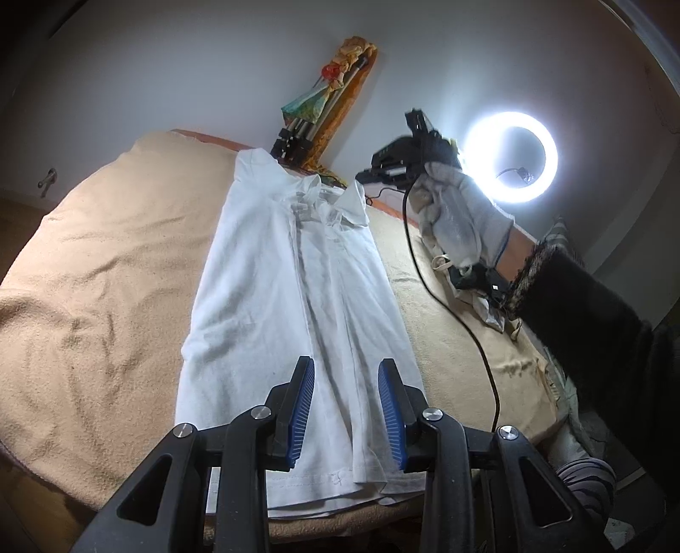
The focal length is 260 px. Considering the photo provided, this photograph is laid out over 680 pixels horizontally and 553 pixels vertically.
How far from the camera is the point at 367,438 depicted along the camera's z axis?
0.560ft

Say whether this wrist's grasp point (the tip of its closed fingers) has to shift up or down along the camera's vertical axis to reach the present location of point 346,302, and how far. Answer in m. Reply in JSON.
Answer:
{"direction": "up", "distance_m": 0.025}

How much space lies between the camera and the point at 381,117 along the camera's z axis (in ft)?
1.64

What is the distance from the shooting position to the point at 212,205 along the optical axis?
0.28 meters

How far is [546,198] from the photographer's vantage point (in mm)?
705

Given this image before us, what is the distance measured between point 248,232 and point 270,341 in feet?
0.46

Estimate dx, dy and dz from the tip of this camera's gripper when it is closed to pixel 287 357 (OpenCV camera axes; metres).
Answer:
(-0.044, 0.016, 0.070)

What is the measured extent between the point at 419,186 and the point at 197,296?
280 mm

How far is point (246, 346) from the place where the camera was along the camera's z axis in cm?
18.7

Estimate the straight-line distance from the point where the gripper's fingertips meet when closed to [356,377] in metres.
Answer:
0.10

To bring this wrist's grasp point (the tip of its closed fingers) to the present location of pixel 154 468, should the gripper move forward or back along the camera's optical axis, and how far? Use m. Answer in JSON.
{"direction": "back", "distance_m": 0.085}

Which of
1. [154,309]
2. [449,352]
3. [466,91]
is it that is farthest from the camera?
[466,91]

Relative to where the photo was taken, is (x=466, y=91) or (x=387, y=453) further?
(x=466, y=91)

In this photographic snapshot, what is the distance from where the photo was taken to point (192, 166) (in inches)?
12.61

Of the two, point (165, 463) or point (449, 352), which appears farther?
point (449, 352)

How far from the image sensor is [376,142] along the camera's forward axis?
0.55 metres

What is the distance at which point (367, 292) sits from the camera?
1.046ft

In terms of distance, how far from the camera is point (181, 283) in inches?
7.64

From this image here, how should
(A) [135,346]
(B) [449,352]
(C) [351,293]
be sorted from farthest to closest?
1. (B) [449,352]
2. (C) [351,293]
3. (A) [135,346]

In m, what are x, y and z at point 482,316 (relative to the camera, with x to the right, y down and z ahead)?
(0.286, 0.047, 0.475)

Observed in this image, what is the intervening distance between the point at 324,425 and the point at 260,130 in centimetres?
58.2

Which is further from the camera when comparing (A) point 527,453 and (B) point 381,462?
(B) point 381,462

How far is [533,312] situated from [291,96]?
581 millimetres

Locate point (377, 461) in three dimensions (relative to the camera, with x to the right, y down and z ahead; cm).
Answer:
(2.4, 11.6, 15.1)

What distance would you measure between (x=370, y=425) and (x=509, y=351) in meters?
0.45

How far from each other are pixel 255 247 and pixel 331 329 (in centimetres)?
11.9

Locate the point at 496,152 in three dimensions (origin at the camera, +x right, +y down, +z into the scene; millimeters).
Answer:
(412, -376, 534)
